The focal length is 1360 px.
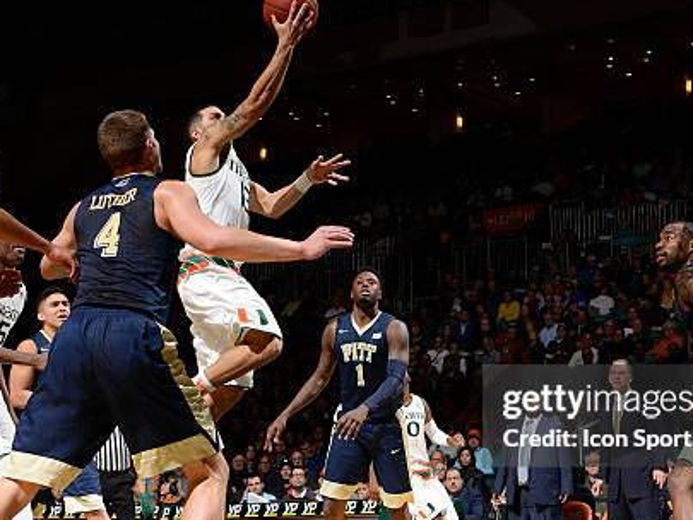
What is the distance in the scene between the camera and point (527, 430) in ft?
48.2

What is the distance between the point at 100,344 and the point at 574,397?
11563 mm

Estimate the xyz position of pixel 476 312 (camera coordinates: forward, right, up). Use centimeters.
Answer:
(2212, 212, -85)

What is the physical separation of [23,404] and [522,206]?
51.2 ft

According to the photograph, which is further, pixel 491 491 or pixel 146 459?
pixel 491 491

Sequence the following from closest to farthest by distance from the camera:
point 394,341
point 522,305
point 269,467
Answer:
point 394,341 < point 269,467 < point 522,305

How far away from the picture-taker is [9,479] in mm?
5402

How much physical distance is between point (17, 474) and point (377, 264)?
2023 cm

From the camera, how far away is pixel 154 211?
18.3 feet

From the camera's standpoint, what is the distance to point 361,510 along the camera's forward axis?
48.9ft

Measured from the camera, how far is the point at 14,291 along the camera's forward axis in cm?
673

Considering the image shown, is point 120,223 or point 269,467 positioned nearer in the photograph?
point 120,223

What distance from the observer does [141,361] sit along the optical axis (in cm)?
532

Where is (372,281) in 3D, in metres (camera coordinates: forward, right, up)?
(10.41, 0.20, -0.16)

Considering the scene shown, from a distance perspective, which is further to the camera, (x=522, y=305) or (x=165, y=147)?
(x=165, y=147)

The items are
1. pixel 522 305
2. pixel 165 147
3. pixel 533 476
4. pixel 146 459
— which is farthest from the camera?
pixel 165 147

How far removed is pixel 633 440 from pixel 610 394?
2.15 metres

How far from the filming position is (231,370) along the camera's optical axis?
7.32 meters

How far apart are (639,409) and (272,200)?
7699mm

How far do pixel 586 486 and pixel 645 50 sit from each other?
11786 millimetres

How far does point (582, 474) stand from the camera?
1545 centimetres

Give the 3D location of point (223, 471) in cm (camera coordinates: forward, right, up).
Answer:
(567, -51, -88)

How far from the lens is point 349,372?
10283mm
